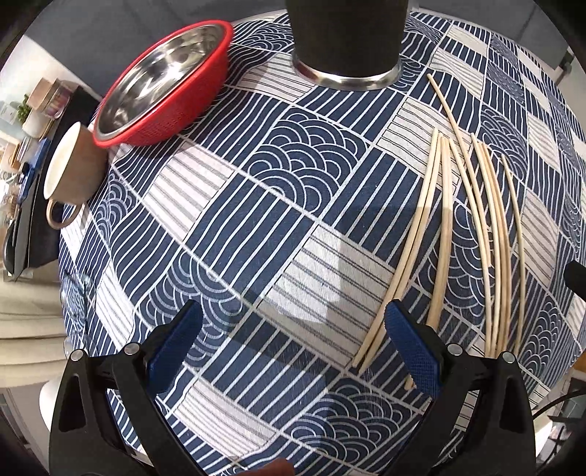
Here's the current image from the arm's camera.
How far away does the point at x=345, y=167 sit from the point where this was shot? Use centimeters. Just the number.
15.4
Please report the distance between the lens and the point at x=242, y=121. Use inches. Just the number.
7.0
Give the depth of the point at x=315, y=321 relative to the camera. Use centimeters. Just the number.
13.9
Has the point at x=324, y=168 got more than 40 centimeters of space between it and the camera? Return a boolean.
False
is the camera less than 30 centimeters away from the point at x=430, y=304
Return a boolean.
True
